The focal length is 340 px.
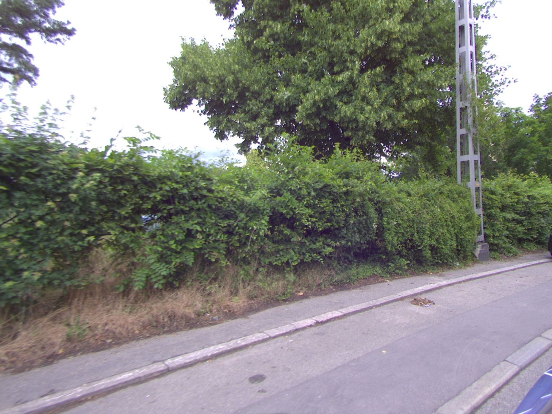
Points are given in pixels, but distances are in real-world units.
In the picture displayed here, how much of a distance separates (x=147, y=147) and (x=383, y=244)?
15.6 ft

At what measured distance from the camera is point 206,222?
4528 mm

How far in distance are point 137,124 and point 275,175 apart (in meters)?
2.10

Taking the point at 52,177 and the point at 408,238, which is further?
the point at 408,238

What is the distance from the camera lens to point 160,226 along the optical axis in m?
4.12

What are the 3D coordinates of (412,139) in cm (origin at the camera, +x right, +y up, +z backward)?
(484, 230, -1206)

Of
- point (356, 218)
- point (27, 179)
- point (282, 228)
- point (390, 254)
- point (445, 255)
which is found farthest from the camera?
point (445, 255)

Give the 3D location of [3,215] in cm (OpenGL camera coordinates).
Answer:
(-250, -7, -317)

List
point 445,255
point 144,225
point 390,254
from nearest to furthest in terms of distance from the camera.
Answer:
point 144,225, point 390,254, point 445,255

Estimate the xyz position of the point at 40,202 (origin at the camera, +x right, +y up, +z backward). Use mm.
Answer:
(-2237, 41, -3285)

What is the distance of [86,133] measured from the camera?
4120 millimetres

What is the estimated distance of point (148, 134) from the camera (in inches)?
158

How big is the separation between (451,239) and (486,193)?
2.80 meters

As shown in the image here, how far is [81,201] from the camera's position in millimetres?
3503

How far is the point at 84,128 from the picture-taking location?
3.79 meters

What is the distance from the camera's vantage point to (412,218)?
263 inches

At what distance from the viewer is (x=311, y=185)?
5426mm

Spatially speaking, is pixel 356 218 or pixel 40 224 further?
pixel 356 218

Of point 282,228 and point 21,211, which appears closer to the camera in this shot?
point 21,211

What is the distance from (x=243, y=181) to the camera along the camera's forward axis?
5.09m

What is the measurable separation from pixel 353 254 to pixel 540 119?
23748 mm

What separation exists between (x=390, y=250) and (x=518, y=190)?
18.6 feet

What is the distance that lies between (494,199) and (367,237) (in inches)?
195
